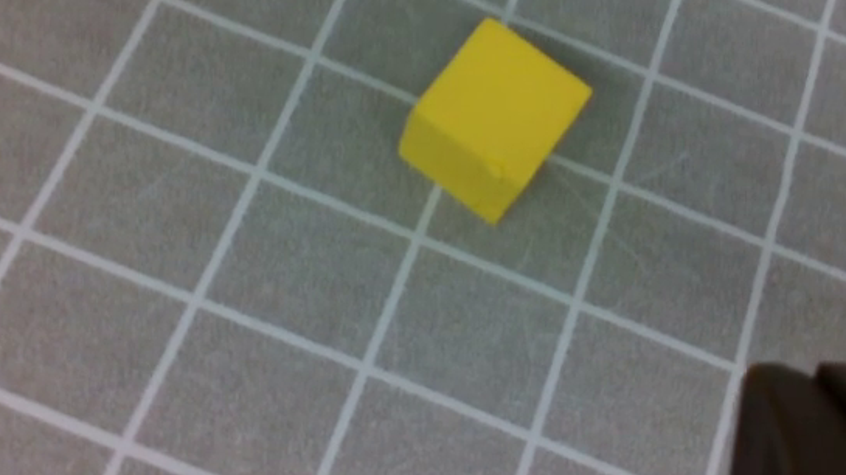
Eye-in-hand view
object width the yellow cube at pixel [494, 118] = 3.4 centimeters
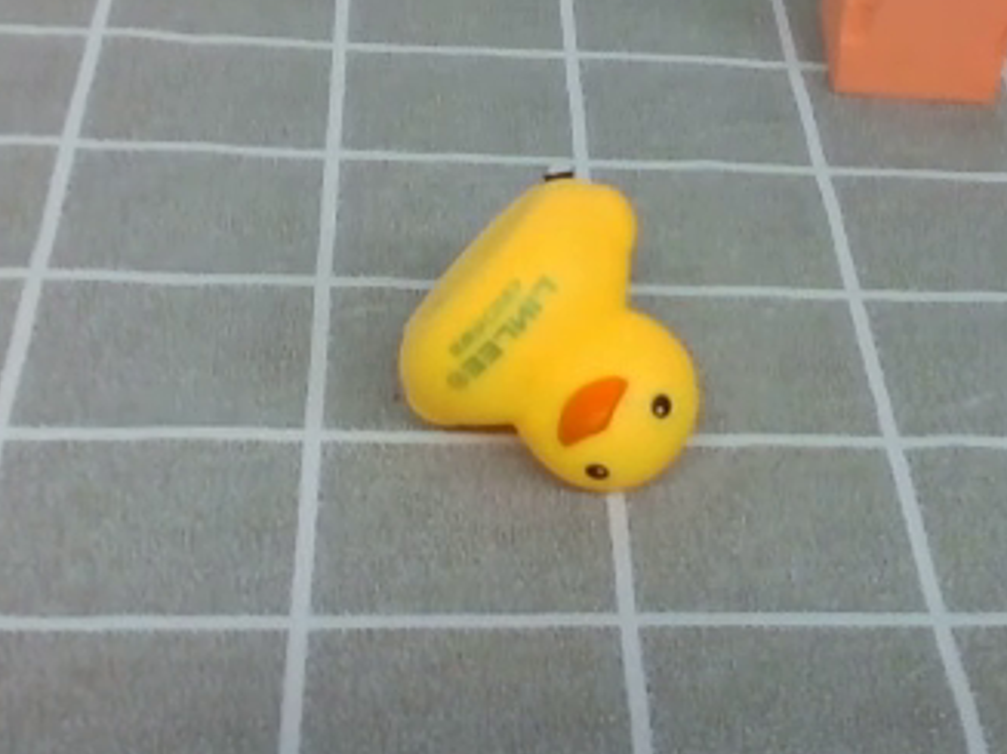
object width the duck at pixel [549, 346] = 4.5 centimeters
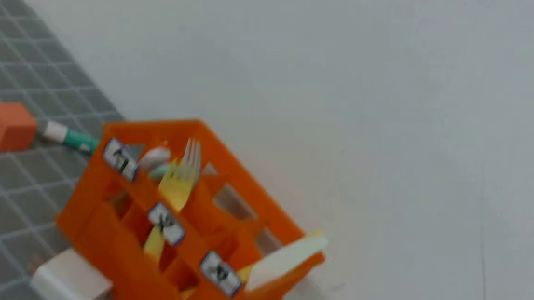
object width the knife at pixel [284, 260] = 2.0 centimeters
